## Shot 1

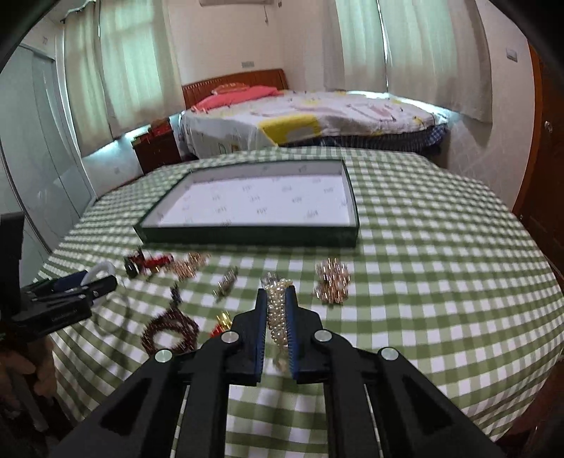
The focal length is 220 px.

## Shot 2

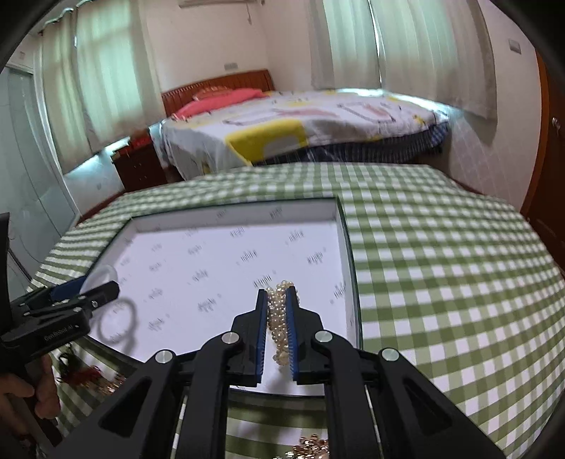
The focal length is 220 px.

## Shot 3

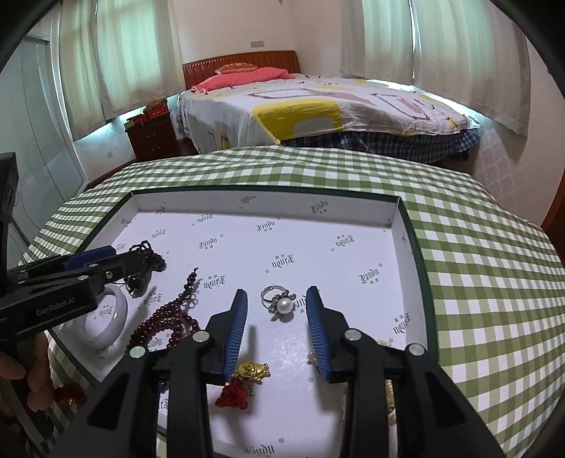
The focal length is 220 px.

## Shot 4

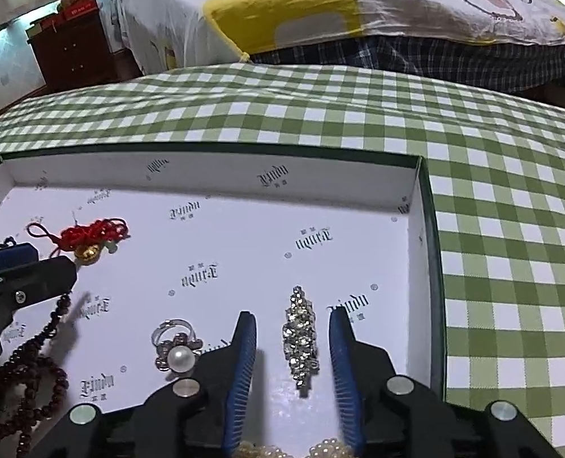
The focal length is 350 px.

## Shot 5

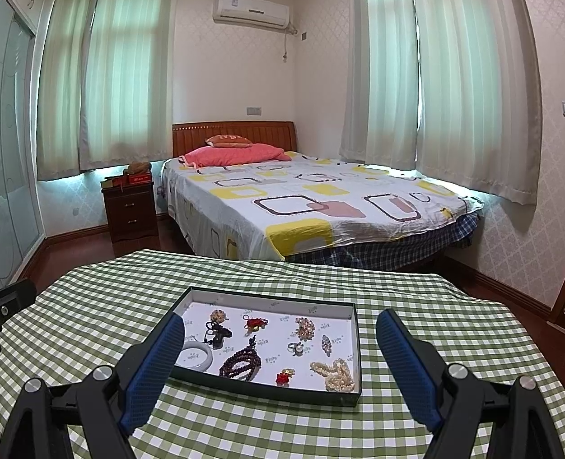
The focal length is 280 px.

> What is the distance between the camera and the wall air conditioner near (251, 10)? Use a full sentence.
The wall air conditioner near (251, 10) is at a depth of 2264mm.
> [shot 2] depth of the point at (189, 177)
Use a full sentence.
The camera is separated from the point at (189, 177) by 1152mm.
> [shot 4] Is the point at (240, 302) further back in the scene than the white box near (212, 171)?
nope
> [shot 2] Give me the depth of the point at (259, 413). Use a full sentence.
The point at (259, 413) sits 120mm from the camera.
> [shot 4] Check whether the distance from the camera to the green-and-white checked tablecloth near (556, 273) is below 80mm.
nope
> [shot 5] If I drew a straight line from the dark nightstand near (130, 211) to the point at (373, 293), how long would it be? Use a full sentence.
The straight-line distance between the dark nightstand near (130, 211) and the point at (373, 293) is 2155mm.
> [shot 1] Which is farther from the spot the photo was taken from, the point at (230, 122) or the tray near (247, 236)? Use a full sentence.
When the point at (230, 122) and the tray near (247, 236) are compared by camera distance, the farther is the point at (230, 122).
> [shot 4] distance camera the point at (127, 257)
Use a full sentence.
The point at (127, 257) sits 177mm from the camera.
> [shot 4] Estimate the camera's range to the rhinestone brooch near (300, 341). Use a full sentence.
The estimated depth of the rhinestone brooch near (300, 341) from the camera is 136mm.
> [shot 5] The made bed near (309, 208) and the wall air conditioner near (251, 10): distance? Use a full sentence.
The distance of the made bed near (309, 208) from the wall air conditioner near (251, 10) is about 2662mm.
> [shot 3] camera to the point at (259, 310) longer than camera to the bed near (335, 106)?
nope
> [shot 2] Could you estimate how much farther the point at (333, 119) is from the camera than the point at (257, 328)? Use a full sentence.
How much farther the point at (333, 119) is than the point at (257, 328) from the camera: 496mm.
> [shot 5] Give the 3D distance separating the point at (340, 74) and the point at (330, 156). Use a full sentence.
Going straight from the point at (340, 74) to the point at (330, 156) covers 840mm.
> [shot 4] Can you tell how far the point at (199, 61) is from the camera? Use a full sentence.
The depth of the point at (199, 61) is 396mm.
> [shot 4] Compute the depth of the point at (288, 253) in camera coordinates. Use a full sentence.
Along the camera's viewing axis, the point at (288, 253) is 169mm out.
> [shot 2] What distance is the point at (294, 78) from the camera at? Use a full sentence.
The range from the camera to the point at (294, 78) is 1925mm.
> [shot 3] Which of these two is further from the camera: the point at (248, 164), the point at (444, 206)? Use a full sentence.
Between the point at (444, 206) and the point at (248, 164), the one that lies farther from the camera is the point at (248, 164).
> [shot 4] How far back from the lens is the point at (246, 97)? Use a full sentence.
The range from the camera to the point at (246, 97) is 262mm.
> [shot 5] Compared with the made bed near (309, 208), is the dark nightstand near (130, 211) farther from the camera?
yep
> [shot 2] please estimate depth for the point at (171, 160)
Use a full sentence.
The distance between the camera and the point at (171, 160) comes out to 1668mm.
